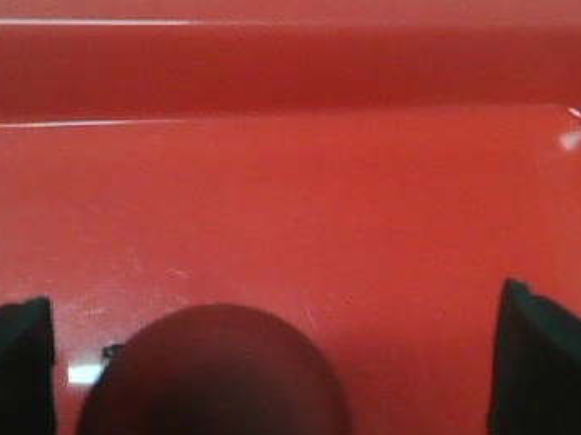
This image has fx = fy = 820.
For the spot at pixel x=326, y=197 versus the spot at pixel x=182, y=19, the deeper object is the spot at pixel x=326, y=197.
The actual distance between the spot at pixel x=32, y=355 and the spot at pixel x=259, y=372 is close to 5 cm.
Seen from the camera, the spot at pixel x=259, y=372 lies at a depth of 14 cm.
